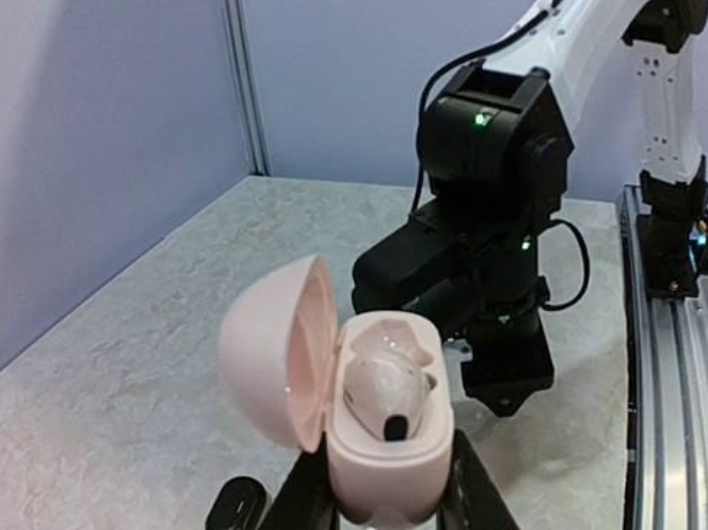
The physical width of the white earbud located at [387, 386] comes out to 1.3 cm.
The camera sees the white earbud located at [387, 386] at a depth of 7.0 cm.
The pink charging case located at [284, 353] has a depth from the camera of 6.7 cm.
